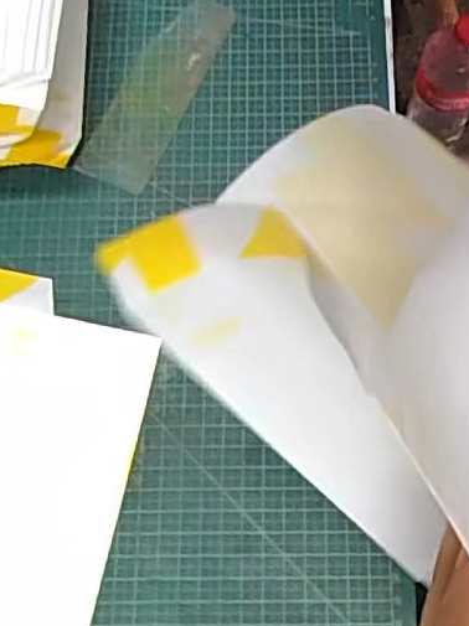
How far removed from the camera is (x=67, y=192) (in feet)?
1.317

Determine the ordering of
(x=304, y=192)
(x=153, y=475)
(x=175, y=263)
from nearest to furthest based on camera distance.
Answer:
(x=175, y=263), (x=304, y=192), (x=153, y=475)

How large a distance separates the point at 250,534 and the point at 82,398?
107 mm

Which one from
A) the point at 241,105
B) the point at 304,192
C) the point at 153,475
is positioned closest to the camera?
the point at 304,192

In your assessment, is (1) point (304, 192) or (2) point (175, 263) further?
(1) point (304, 192)

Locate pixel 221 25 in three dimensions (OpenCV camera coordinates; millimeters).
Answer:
(-7, -169, 411)

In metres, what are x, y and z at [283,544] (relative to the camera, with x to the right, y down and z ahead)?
(0.024, 0.109, 0.353)

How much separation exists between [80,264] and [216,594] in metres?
0.179

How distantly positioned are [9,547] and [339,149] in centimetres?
26.6

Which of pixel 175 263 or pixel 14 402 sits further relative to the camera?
pixel 14 402

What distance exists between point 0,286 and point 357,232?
22.7 centimetres

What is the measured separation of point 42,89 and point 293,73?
0.469ft

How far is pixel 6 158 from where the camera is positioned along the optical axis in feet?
1.255

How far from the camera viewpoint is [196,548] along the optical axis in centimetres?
35.7

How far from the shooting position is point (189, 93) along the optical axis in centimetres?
40.5

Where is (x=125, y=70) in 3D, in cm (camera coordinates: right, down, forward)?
(-6.2, -14.1, 41.3)

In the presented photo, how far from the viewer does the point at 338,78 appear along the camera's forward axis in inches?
15.69

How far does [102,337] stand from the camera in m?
0.381

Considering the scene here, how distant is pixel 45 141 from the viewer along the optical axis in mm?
386

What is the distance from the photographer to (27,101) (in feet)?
1.091

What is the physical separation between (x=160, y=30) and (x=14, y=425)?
0.768 feet

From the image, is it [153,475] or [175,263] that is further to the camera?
[153,475]

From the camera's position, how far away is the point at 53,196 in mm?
402
